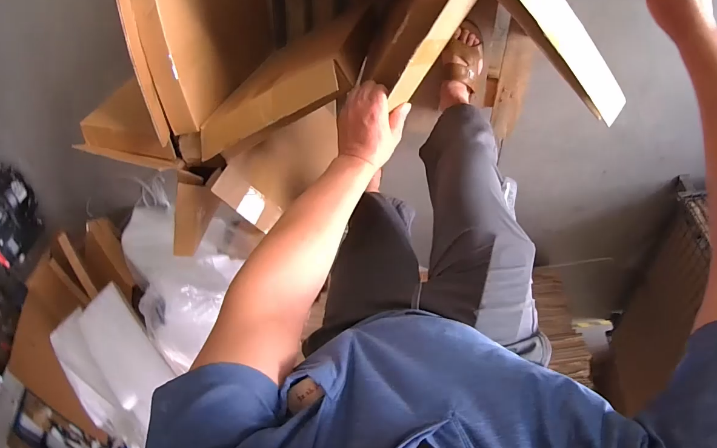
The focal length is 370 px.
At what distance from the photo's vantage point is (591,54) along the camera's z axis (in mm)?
417

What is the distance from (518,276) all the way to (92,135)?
920 mm

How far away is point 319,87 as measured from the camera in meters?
0.506

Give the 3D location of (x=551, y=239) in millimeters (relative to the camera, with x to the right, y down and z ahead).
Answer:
(809, 89, 1437)

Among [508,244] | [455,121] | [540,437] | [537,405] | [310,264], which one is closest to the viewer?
[540,437]

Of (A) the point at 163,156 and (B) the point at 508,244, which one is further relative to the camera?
(A) the point at 163,156

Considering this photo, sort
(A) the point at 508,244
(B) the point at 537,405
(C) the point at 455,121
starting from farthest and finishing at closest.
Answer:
(C) the point at 455,121
(A) the point at 508,244
(B) the point at 537,405

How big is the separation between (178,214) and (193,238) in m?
0.108

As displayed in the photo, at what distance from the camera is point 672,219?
1165 mm

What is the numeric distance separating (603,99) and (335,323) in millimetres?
573

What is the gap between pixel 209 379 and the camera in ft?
0.874

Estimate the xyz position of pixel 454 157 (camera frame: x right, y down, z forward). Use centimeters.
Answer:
(15.2, -10.5, 57.2)

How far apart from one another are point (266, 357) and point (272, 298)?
0.066 m

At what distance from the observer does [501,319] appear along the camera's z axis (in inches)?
19.53

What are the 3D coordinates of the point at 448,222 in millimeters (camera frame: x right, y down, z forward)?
(135, -1, 558)

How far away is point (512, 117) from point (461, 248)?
25.48 inches

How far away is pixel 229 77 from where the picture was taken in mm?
763

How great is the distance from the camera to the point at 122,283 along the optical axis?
153.5 centimetres

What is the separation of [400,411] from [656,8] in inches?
17.41

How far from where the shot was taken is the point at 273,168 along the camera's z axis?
0.752m

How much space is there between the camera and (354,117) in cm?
49.9

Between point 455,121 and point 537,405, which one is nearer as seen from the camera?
point 537,405

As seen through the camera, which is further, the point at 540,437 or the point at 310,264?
the point at 310,264
